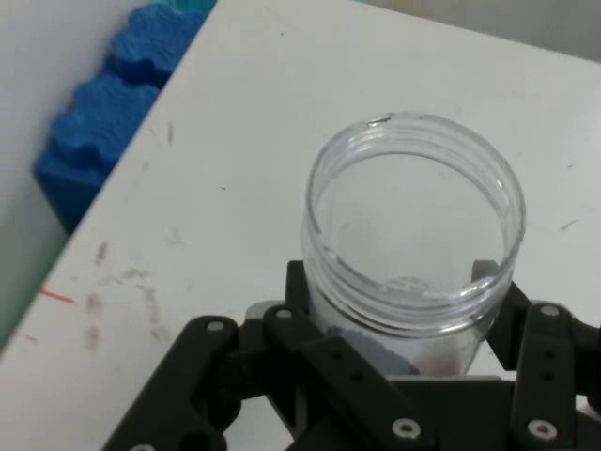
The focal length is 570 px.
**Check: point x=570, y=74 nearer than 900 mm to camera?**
Yes.

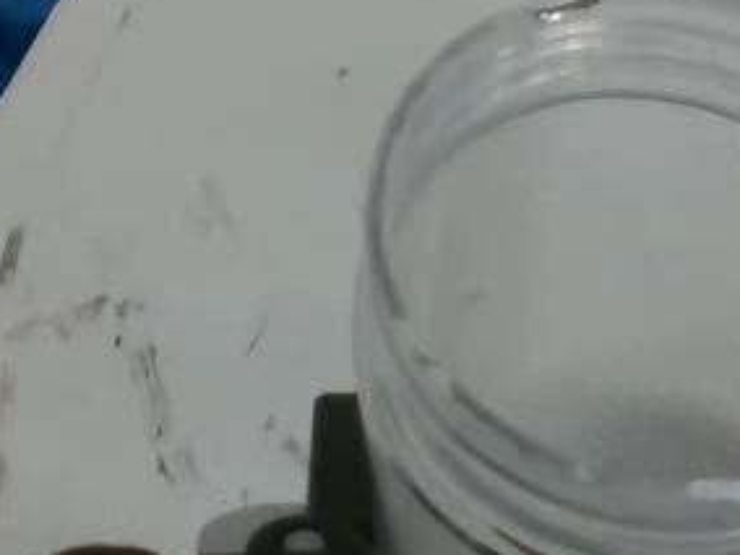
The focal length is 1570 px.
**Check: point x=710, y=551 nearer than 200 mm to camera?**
Yes.

